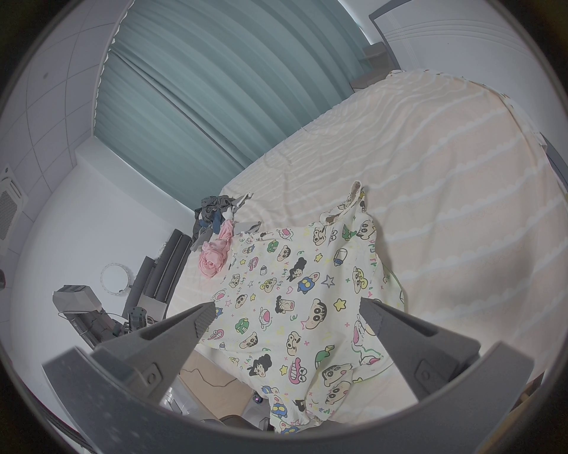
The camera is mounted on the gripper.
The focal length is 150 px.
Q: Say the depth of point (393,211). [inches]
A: 11.0
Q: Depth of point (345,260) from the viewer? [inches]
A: 11.0
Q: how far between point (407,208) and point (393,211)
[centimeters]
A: 3.0
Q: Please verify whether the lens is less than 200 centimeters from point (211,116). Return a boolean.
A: True
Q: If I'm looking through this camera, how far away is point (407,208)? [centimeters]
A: 25.8
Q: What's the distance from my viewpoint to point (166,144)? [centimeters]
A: 153.4
